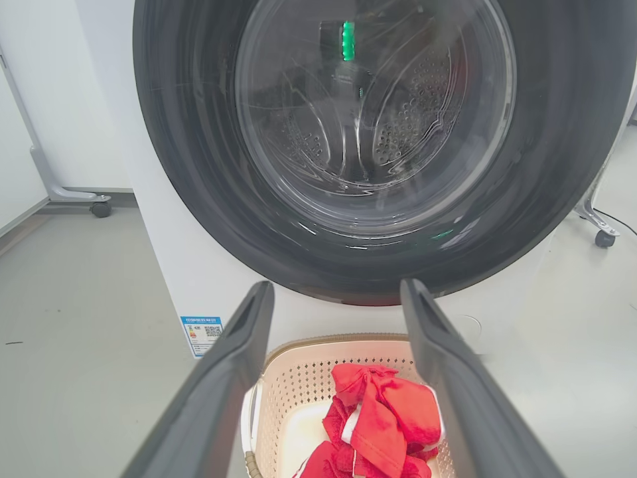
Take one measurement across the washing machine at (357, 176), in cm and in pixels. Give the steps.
True size ≈ 50.8 cm
Edge pixels: (130, 176), (594, 176)
Size in pixels = 594 − 130 = 464 px
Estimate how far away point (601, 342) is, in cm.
67.0
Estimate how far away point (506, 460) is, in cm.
5.2
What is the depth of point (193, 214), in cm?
38.6
